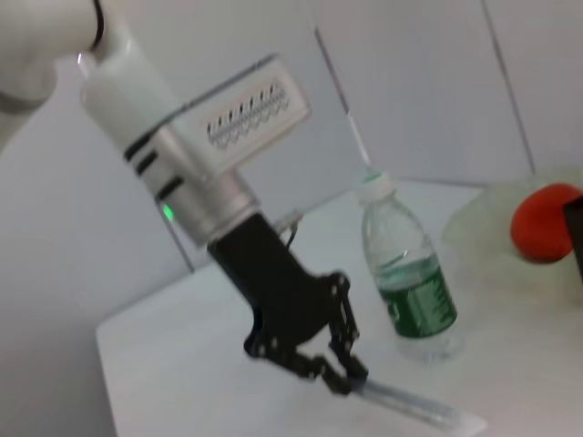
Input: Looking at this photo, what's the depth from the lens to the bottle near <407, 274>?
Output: 46.6 centimetres
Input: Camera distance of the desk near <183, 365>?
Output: 67.5 centimetres
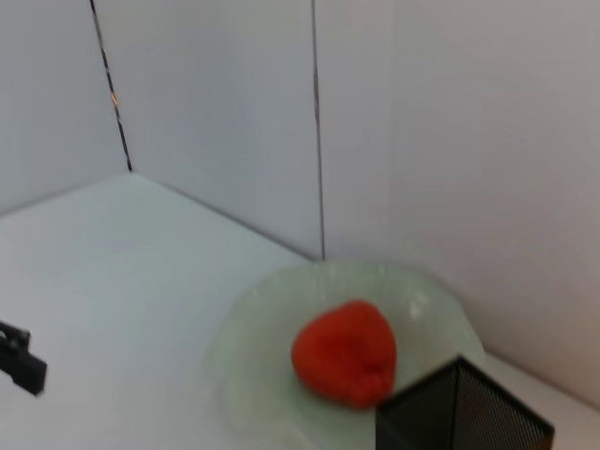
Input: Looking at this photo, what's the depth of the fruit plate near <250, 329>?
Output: 51.0 centimetres
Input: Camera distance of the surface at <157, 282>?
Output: 65.2 centimetres
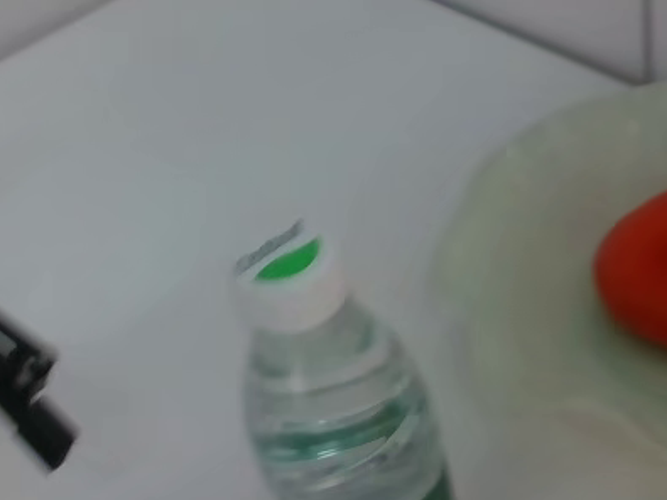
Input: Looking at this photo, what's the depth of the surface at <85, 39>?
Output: 78.7 centimetres
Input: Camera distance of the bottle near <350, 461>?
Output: 30.4 centimetres
